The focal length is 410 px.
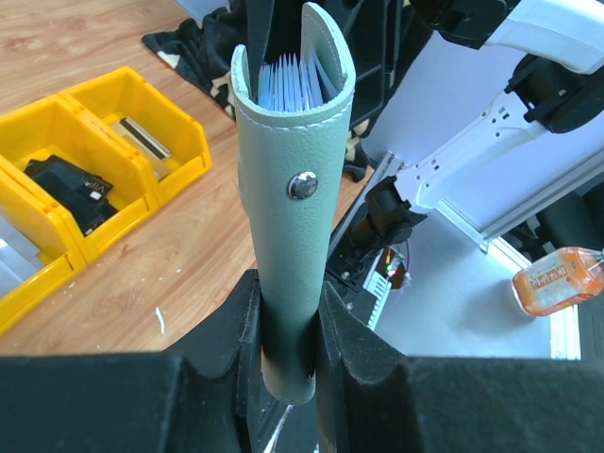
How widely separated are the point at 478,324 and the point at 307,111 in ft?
2.63

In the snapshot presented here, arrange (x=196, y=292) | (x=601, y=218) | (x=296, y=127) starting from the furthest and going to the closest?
(x=601, y=218) → (x=196, y=292) → (x=296, y=127)

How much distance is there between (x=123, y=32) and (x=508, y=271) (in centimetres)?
92.9

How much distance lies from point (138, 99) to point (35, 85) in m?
0.14

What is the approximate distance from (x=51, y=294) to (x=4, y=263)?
0.06m

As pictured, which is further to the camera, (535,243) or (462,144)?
(535,243)

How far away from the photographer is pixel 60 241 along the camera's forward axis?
419 millimetres

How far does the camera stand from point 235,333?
0.09 metres

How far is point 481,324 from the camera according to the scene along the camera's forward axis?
777mm

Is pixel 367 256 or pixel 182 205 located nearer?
pixel 182 205

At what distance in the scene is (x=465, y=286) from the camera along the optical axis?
0.82 m

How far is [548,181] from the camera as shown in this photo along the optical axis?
32.35 inches

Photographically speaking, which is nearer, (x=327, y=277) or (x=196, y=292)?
(x=196, y=292)

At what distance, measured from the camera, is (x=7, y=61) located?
57.3cm

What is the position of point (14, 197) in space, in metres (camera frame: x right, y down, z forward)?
(-0.296, -0.030, 0.410)

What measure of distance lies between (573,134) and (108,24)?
2.842 ft

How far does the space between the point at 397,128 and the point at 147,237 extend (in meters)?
0.61

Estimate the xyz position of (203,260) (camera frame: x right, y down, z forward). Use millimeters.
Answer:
(-136, 47, 556)

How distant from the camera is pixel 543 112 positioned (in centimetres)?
46.5

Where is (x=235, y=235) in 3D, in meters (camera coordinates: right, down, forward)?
(-0.100, 0.014, 0.605)

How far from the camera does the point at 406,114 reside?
88.5 cm

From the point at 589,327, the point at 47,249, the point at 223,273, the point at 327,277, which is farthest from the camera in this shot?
the point at 589,327

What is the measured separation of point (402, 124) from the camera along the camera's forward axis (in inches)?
35.49
